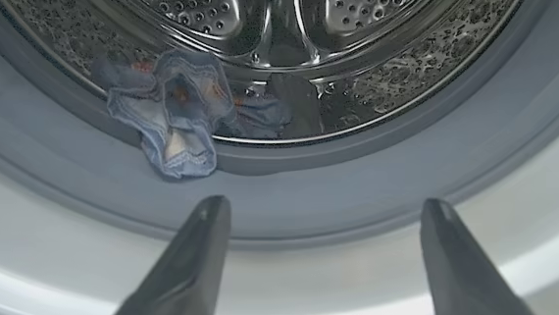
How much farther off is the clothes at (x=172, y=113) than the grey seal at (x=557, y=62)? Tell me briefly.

Approximately 10.7 cm.

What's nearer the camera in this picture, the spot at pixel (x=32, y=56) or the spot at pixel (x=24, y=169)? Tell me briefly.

It's the spot at pixel (x=24, y=169).

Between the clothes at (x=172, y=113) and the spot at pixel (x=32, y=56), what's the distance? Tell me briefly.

Close to 7.9 cm.

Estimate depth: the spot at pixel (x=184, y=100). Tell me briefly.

It's 31.4 cm away.

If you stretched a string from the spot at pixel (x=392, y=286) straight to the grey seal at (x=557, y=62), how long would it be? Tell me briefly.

My estimate is 16.8 cm.

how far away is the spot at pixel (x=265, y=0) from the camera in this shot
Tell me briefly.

Depth: 57.4 cm.

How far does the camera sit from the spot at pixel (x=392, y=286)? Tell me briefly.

I'd say 30.0 cm.

